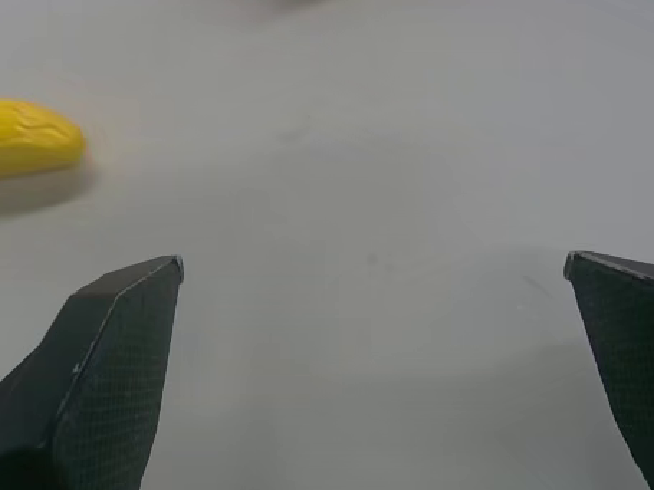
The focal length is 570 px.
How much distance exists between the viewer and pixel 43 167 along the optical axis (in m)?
0.17

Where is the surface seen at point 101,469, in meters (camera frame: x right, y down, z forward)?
(-0.026, 0.026, 0.065)

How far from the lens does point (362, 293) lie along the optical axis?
116 mm

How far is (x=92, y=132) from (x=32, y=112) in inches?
0.77

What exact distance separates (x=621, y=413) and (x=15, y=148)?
174 millimetres

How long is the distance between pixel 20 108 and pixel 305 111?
9.4cm

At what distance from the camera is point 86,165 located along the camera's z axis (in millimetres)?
171

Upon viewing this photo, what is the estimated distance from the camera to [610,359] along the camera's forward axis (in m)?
0.09

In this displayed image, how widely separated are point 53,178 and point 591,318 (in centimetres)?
15.4

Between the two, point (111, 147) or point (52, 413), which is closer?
point (52, 413)

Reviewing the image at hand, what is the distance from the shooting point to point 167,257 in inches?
3.84

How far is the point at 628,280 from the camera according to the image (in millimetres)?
84

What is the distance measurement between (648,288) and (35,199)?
16.4 cm

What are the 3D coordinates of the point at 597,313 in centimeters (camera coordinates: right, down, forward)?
(4.4, 1.1, 9.3)

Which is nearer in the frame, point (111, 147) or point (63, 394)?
point (63, 394)

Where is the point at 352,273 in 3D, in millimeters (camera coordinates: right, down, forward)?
(5, 6, 119)

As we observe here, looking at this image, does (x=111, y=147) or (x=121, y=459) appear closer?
(x=121, y=459)

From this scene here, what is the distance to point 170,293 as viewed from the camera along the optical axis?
0.10 meters

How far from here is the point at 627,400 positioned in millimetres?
84

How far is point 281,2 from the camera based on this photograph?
17.6 cm
